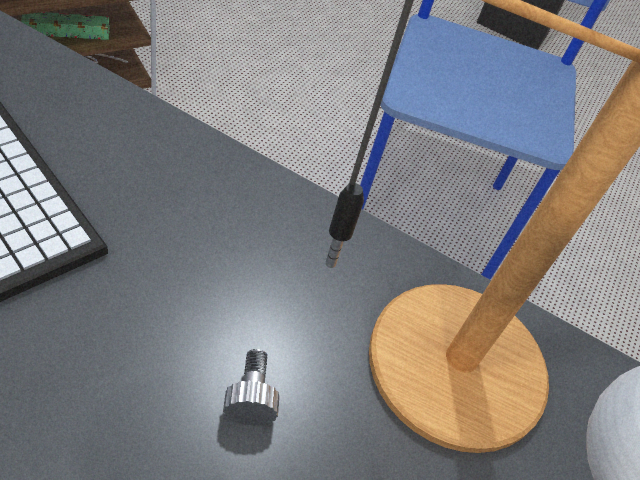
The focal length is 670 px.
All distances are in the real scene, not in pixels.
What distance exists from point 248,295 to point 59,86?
30.6 cm

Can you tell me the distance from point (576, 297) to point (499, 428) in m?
1.437

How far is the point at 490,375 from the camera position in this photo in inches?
20.94

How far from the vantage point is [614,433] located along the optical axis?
238 mm

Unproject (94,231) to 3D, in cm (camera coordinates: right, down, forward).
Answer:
(-18.4, -0.7, 55.0)

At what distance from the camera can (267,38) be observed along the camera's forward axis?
232.0 cm

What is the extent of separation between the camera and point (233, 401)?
459mm

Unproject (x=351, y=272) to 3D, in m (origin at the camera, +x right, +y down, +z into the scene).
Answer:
(0.028, 0.028, 0.590)

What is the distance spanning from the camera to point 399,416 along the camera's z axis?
0.504 metres

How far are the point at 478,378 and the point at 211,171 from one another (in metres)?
0.305

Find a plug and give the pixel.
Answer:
(344, 220)

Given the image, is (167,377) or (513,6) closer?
(513,6)

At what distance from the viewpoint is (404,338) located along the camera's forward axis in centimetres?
53.9

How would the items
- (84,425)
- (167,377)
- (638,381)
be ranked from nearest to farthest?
(638,381), (84,425), (167,377)

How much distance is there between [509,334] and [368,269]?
0.131 metres

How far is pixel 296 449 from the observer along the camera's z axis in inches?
18.87

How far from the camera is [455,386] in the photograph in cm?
52.0

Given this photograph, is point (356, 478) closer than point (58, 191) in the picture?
Yes
